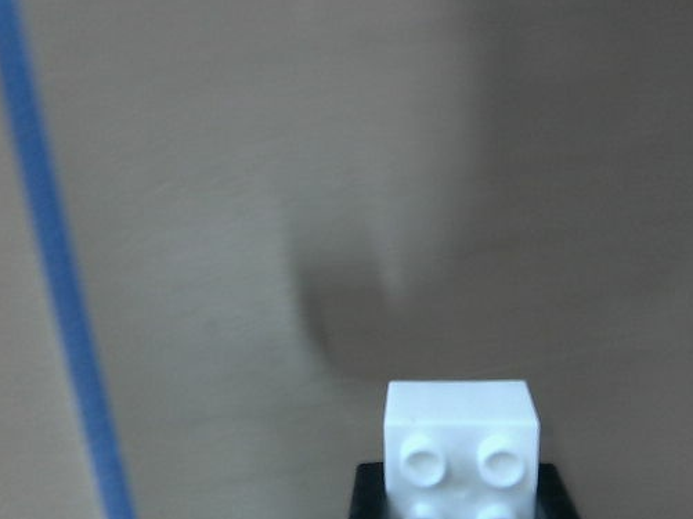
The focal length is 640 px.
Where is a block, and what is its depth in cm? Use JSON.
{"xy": [459, 436], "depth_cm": 13.9}
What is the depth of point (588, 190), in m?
0.177
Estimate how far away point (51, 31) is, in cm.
17.1
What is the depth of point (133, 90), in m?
0.174
